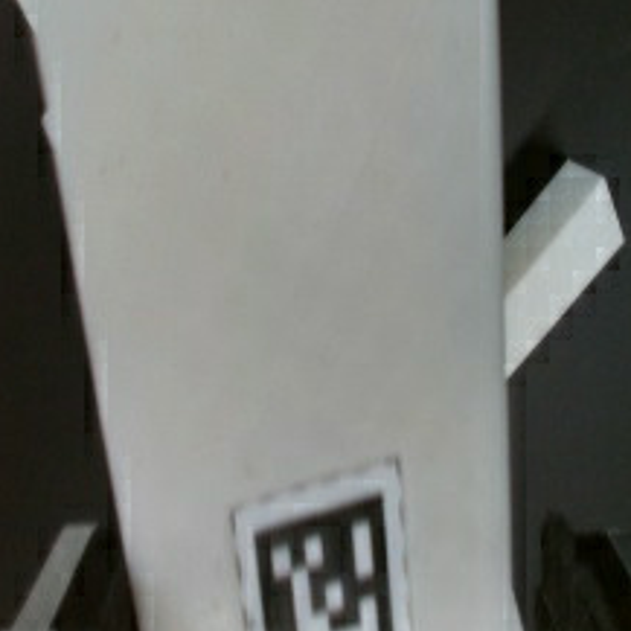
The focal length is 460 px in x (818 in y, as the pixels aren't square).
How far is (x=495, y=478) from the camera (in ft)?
0.226

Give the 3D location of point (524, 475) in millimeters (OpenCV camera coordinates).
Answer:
(117, 50, 257)

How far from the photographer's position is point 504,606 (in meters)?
0.073

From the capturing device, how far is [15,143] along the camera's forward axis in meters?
0.214

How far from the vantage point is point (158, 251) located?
0.062m

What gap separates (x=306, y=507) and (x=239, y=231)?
2.5 cm

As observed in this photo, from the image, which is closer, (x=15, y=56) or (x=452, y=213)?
(x=452, y=213)

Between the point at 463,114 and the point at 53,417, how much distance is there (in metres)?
0.240

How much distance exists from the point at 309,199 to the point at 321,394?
0.63 inches

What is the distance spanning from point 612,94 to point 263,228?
0.227 m

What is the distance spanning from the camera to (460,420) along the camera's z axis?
0.220ft

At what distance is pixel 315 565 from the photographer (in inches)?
2.77

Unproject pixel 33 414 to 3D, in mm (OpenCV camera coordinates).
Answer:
(-145, 29, 238)

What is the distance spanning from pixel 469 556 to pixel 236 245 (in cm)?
4.4

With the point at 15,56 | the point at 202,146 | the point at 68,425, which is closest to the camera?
the point at 202,146

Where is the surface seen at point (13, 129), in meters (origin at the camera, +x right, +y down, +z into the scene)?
(-0.139, -0.048, 0.213)

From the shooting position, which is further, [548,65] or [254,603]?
[548,65]

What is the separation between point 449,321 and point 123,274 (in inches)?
1.78

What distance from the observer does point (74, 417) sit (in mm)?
240

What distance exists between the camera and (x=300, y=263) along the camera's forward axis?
6.3cm

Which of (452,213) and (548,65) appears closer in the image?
(452,213)

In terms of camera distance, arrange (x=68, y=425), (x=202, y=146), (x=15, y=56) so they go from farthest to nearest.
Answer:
1. (x=68, y=425)
2. (x=15, y=56)
3. (x=202, y=146)

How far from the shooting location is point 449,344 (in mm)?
65
